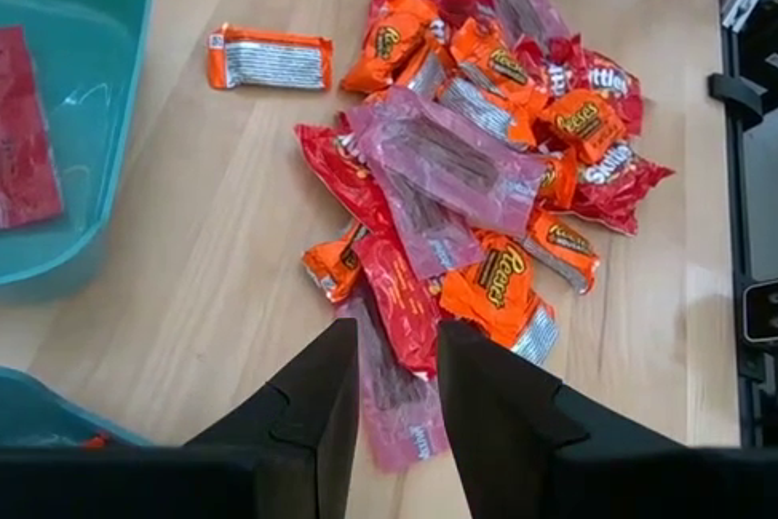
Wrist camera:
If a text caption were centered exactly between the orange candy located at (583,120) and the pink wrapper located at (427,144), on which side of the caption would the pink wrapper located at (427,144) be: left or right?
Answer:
Left.
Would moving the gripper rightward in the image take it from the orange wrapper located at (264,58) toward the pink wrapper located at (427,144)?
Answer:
Yes.
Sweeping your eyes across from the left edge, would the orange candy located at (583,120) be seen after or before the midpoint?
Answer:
After.
